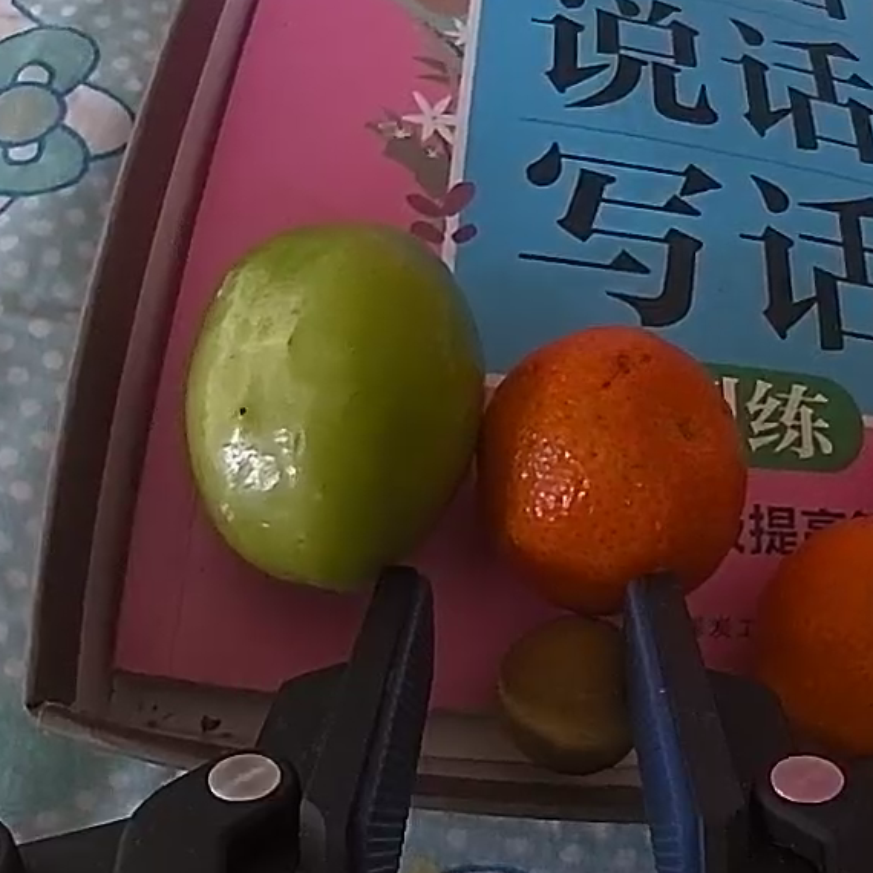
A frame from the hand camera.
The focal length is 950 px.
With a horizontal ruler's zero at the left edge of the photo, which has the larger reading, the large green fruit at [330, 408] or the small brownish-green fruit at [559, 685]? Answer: the small brownish-green fruit
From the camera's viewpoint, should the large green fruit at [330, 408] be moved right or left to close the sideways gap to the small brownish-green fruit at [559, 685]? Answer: right
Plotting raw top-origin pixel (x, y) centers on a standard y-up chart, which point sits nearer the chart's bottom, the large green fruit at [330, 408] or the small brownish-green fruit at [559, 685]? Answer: the large green fruit
